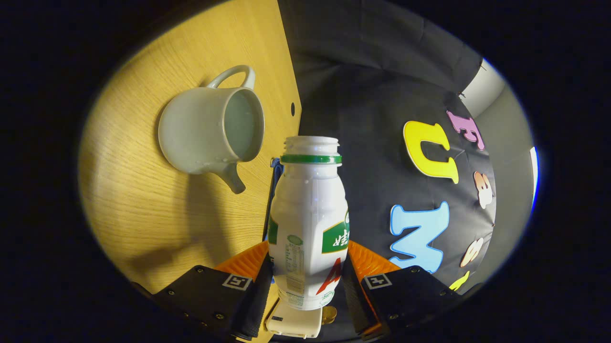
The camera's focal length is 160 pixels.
[request] what depth is the white teapot at (209, 131) at
A. 2.9 centimeters B. 10.3 centimeters C. 6.8 centimeters D. 4.5 centimeters
[reply] C. 6.8 centimeters
[request] Which sits closer to the camera, the spot at pixel (378, 108) or the spot at pixel (302, 239), in this frame?
A. the spot at pixel (302, 239) B. the spot at pixel (378, 108)
[reply] A. the spot at pixel (302, 239)
[request] Looking at this photo, what's the depth of the spot at pixel (330, 128)?
A. 16.8 centimeters B. 57.6 centimeters C. 106.4 centimeters D. 31.1 centimeters
[reply] B. 57.6 centimeters
[request] Please identify which of the spot at pixel (428, 178) and the spot at pixel (358, 76) is nearest the camera.
A. the spot at pixel (428, 178) B. the spot at pixel (358, 76)
[reply] A. the spot at pixel (428, 178)
[request] Need depth of the spot at pixel (199, 94) from the camera.
A. 1.8 centimeters B. 4.4 centimeters C. 2.8 centimeters D. 6.8 centimeters
[reply] D. 6.8 centimeters
[request] Compute the norm of the vector from the white teapot at (209, 131) to the spot at pixel (302, 239).
A. 8.6 centimeters B. 1.9 centimeters C. 4.0 centimeters D. 18.3 centimeters
[reply] A. 8.6 centimeters
[request] Checking: how far is the spot at pixel (358, 211) from my camera right now?
A. 44.5 centimeters B. 222.7 centimeters C. 130.3 centimeters D. 76.2 centimeters
[reply] A. 44.5 centimeters
